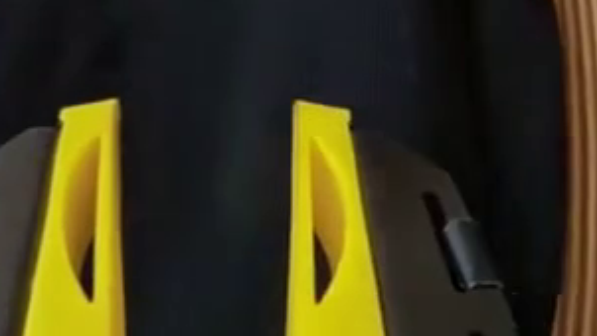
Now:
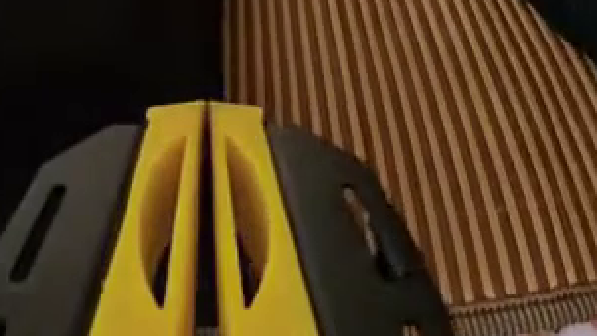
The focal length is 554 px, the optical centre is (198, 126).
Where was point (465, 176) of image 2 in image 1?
out of view
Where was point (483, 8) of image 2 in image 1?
out of view
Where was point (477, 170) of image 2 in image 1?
out of view
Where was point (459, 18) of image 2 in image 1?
out of view
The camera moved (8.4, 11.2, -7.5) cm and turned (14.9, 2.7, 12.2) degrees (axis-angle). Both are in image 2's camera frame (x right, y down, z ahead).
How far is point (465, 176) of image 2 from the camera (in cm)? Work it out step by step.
Same point in image 1: out of view, so can't triangulate
Depth by eye ~ 24.2 cm
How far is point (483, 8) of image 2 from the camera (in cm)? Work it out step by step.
Same point in image 1: out of view, so can't triangulate
Depth by eye ~ 29.4 cm
